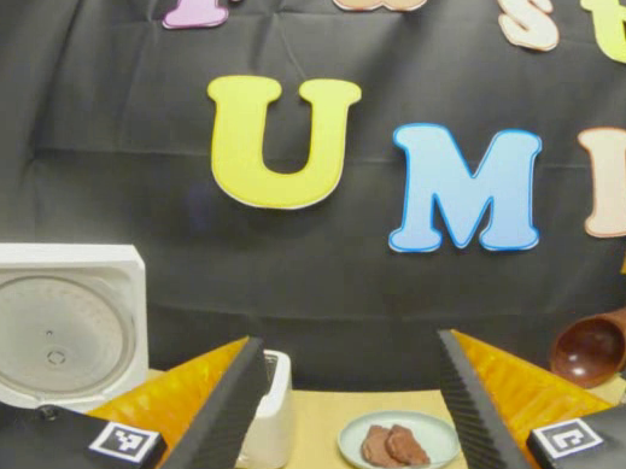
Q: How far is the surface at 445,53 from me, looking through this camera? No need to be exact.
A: 810 mm
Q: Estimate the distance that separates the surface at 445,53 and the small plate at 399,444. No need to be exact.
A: 984 mm
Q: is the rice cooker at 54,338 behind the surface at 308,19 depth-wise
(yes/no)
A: no
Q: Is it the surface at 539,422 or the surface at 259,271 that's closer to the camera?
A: the surface at 539,422
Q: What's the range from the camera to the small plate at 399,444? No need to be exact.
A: 592 mm
